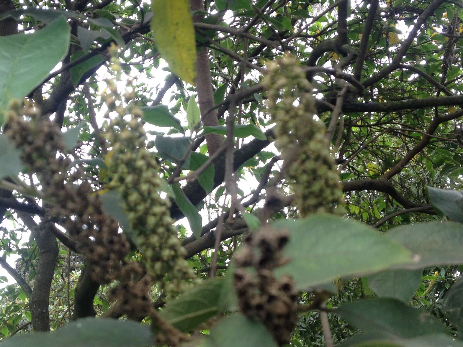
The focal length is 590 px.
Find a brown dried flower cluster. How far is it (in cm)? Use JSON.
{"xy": [78, 207], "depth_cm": 30.0}
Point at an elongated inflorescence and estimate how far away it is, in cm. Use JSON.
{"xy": [145, 196], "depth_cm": 30.3}
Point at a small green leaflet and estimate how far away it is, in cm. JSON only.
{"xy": [15, 65], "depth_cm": 34.9}
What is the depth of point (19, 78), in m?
0.344
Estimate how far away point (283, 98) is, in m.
0.320
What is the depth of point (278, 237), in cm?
24.3
